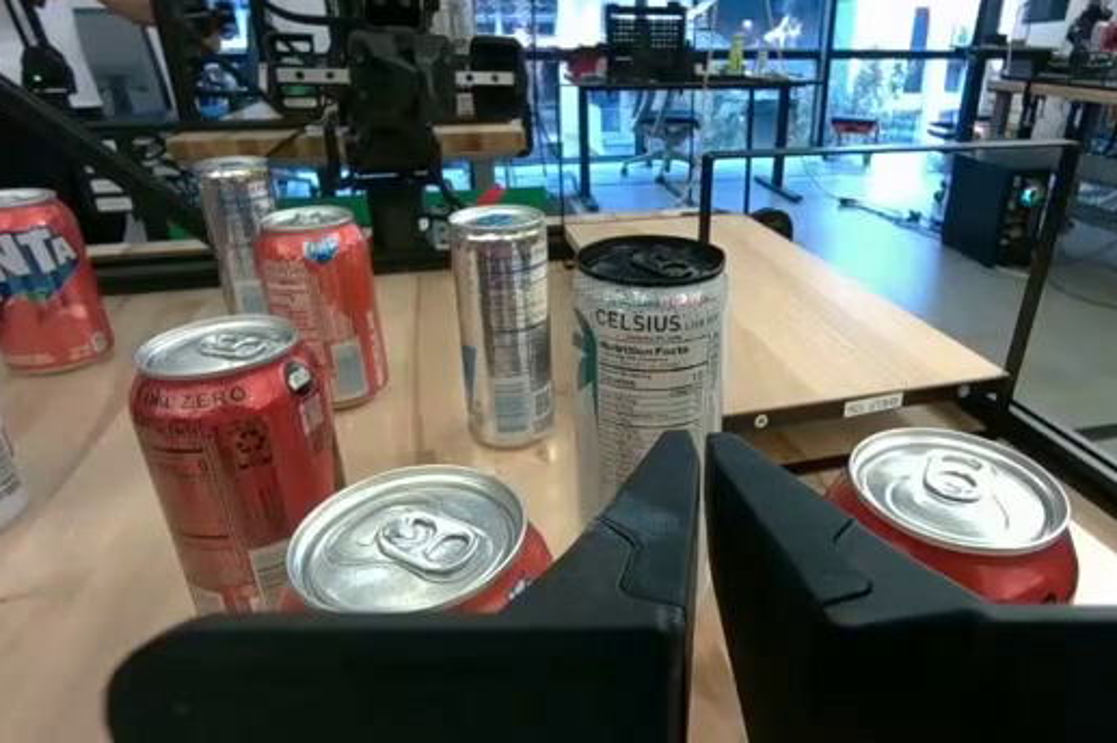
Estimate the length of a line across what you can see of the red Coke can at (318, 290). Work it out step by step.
Actual size ≈ 12.3 cm
Endpoints: (305, 209), (338, 405)
Size in pixels = √((338 - 305)² + (405 - 209)²) = 199 px
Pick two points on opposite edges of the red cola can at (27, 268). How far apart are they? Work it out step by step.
Actual size ≈ 12.9 cm
Endpoints: (2, 190), (60, 369)
Size in pixels = √((60 - 2)² + (369 - 190)²) = 188 px
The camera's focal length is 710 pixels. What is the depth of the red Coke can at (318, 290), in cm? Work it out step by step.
Distance = focal length × actual size / size in pixels = 710 × 12.3 / 199 = 43.9 cm
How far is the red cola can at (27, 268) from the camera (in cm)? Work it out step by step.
Distance = focal length × actual size / size in pixels = 710 × 12.9 / 188 = 48.7 cm
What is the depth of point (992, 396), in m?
0.428
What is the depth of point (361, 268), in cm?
44.1
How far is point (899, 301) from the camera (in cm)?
272.3
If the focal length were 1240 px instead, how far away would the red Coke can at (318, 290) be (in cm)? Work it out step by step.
Distance = focal length × actual size / size in pixels = 1240 × 12.3 / 199 = 76.6 cm
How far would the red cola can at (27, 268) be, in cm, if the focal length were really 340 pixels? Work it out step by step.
Distance = focal length × actual size / size in pixels = 340 × 12.9 / 188 = 23.3 cm
